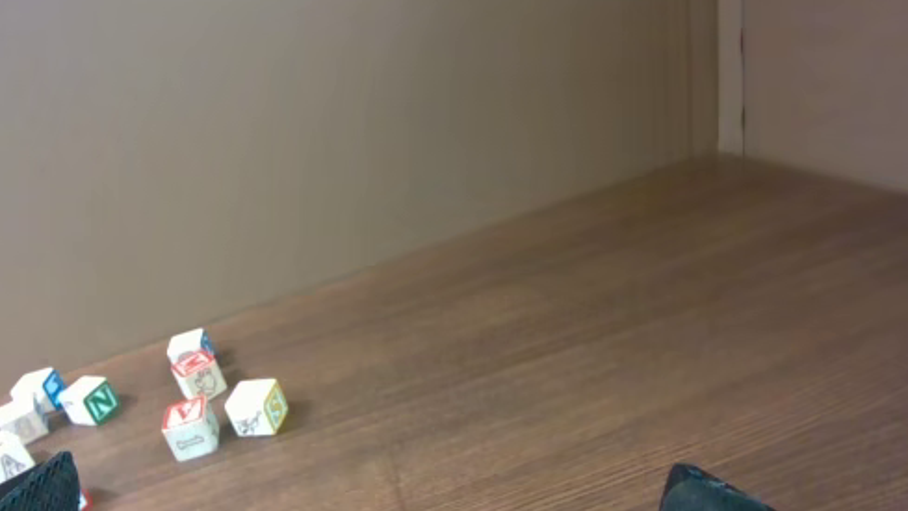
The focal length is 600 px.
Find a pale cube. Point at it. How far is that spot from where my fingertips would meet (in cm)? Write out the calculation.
Where the fingertips would meet: pixel (368, 493), depth ≈ 9.5 cm
Pale cube: pixel (257, 406), depth ≈ 42.3 cm
Forward = object depth − fingertip depth = 42.3 − 9.5 = 32.8 cm
Right of the fingertips ≈ -7.9 cm
Down from the fingertips ≈ 5.9 cm
Distance = √(forward² + right² + down²) = √(32.8² + (-7.9)² + 5.9²) = 34.2 cm
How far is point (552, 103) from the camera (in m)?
0.63
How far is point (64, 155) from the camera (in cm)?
54.6
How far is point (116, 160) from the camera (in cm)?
55.8
